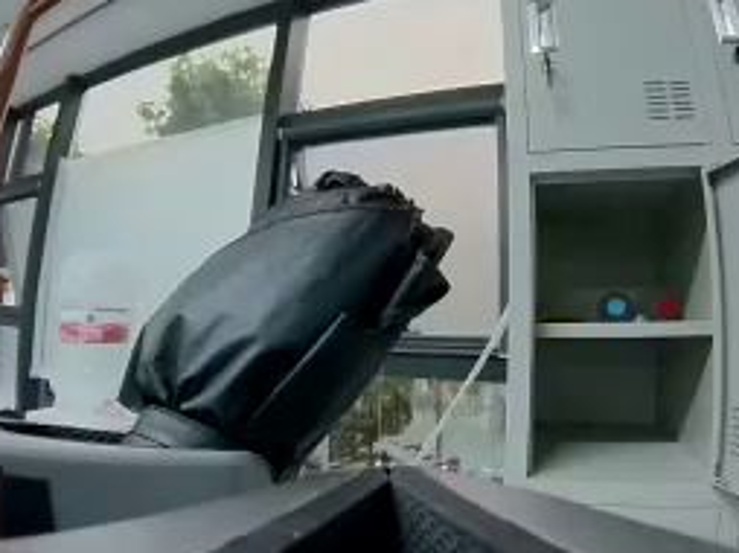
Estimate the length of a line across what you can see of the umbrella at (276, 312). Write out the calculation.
True span ≈ 7.9 cm
Endpoints: (212, 257), (365, 387)
Apparent span = √((365 - 212)² + (387 - 257)²) = 201 px
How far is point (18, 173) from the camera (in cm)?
257.6
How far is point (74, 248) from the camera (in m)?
2.090
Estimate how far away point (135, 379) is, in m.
0.155
